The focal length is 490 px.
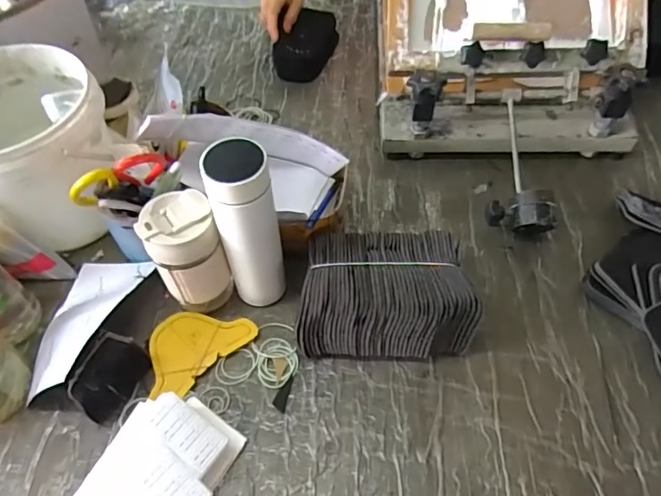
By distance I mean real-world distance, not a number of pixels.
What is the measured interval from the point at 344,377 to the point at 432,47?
1.610 ft

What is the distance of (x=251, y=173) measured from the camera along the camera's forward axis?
460mm

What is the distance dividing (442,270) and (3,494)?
51.8 centimetres

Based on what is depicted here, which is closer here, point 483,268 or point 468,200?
point 483,268

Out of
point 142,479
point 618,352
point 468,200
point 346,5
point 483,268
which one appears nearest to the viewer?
point 142,479

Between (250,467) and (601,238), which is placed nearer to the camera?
(250,467)

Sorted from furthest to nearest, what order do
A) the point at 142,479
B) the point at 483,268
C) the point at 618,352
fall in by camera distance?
the point at 483,268 → the point at 618,352 → the point at 142,479

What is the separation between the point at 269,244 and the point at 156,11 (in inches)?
28.94

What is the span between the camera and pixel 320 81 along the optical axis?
2.865 feet

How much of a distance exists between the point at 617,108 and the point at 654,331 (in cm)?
30.5

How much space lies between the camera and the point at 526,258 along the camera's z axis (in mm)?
660

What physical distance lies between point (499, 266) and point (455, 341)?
15.9 centimetres

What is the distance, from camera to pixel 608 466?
20.11 inches

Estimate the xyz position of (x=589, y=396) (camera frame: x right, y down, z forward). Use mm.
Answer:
(285, 163, 553)

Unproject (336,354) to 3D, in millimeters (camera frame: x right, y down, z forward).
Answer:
(7, 127, 586)

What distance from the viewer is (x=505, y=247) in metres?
0.675

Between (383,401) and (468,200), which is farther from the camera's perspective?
(468,200)

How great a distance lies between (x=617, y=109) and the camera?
673 mm

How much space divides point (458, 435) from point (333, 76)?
628 millimetres

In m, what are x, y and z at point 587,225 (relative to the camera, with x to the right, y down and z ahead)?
(0.354, -0.032, 0.689)

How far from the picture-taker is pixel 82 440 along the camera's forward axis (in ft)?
1.748

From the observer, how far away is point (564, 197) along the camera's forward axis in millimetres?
717

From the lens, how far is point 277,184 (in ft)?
2.066
